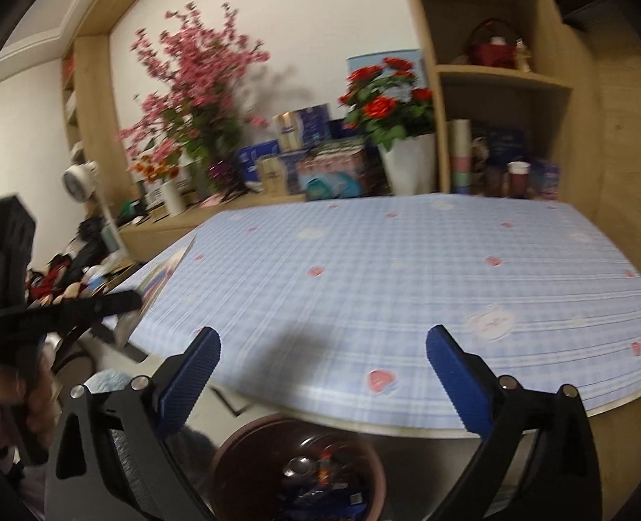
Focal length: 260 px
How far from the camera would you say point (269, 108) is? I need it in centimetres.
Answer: 102.8
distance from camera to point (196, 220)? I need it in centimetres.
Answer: 105.1
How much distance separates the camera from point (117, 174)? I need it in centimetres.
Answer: 149.1
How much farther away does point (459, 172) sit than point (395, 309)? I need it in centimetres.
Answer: 29.4
